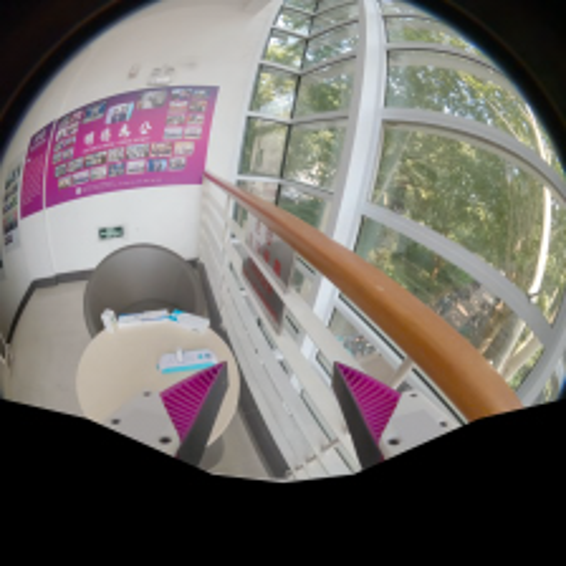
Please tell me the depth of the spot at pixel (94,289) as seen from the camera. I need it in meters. 0.962 meters
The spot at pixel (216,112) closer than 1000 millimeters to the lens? No
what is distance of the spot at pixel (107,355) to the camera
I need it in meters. 0.552 meters
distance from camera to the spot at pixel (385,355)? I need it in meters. 1.436 meters
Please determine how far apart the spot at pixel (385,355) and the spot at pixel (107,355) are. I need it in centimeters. 165.0 centimeters
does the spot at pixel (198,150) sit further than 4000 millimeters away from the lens No
